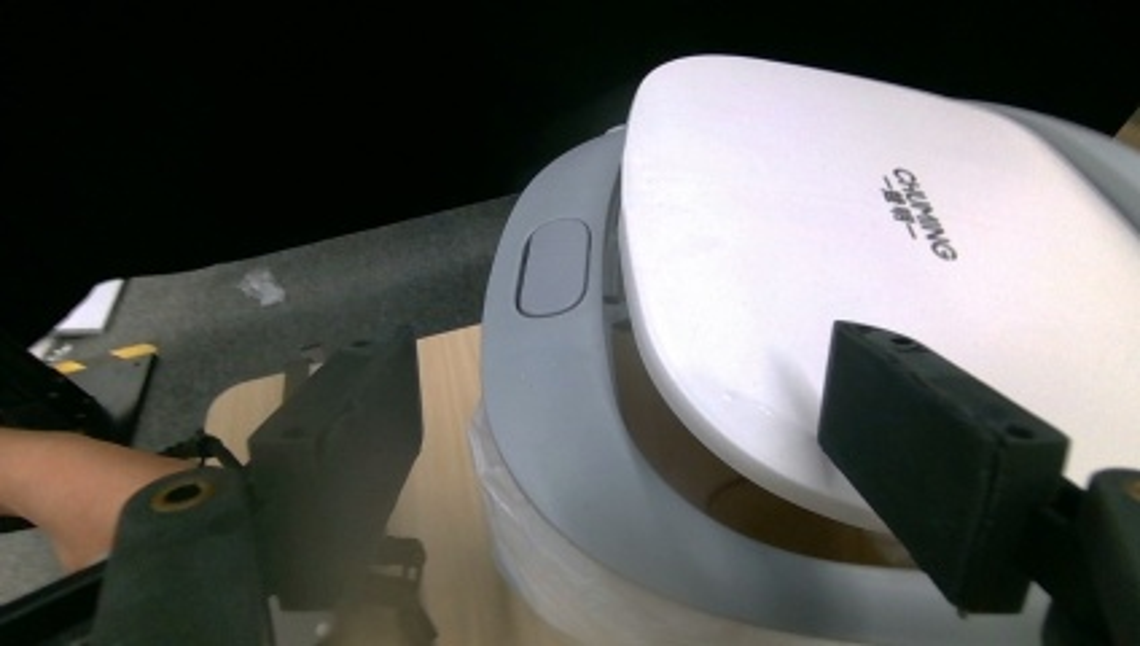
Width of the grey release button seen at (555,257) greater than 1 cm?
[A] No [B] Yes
B
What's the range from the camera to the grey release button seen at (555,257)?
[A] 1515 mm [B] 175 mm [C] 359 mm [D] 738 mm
B
